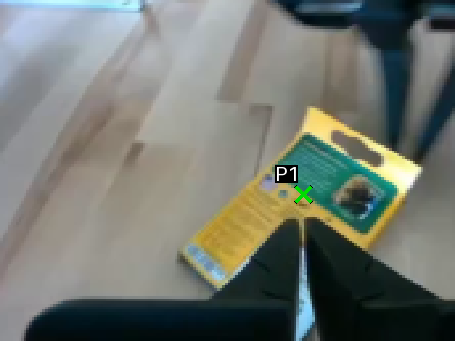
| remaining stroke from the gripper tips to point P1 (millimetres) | 63 |
